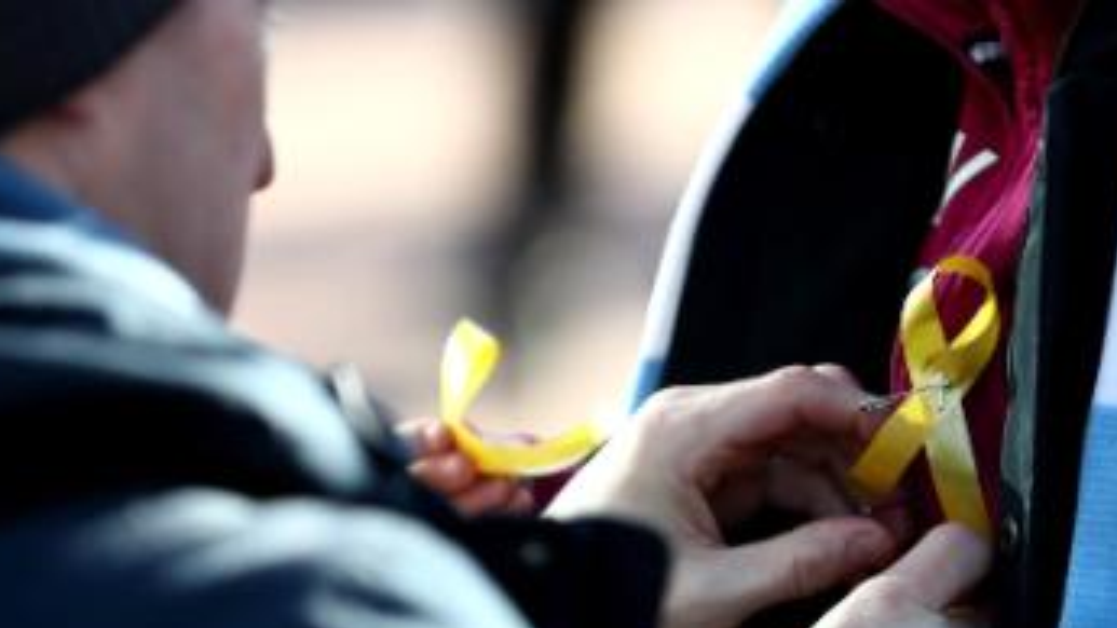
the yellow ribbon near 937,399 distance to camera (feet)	5
